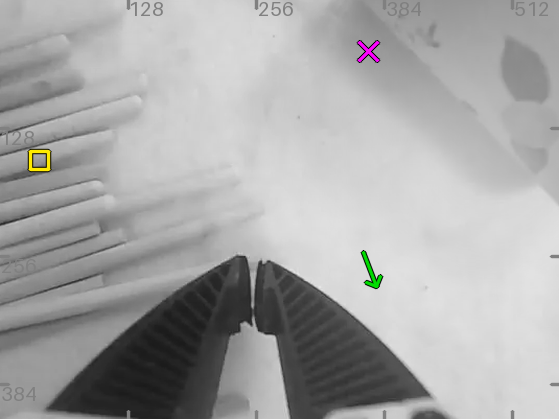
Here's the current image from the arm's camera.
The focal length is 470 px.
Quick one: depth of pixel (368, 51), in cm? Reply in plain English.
Its depth is about 15.3 centimeters.
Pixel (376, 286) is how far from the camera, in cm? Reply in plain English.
14.5 centimeters.
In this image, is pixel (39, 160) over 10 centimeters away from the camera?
yes
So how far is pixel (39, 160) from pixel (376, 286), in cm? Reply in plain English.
Looks like 10.9 centimeters.
